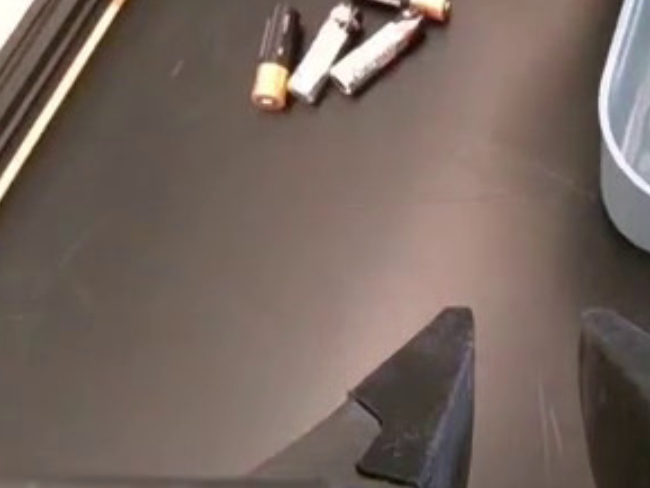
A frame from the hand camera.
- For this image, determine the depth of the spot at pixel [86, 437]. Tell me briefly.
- About 30.6 centimetres from the camera.
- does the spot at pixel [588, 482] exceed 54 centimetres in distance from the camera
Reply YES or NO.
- NO
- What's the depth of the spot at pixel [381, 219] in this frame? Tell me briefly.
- 31.2 centimetres.
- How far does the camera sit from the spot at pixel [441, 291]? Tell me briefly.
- About 29.7 centimetres from the camera.
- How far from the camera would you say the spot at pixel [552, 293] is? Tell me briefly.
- Estimated at 28.8 centimetres.
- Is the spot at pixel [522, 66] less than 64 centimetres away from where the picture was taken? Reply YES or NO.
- YES
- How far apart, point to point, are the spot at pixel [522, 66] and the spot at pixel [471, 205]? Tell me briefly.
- Straight line: 7.4 centimetres.
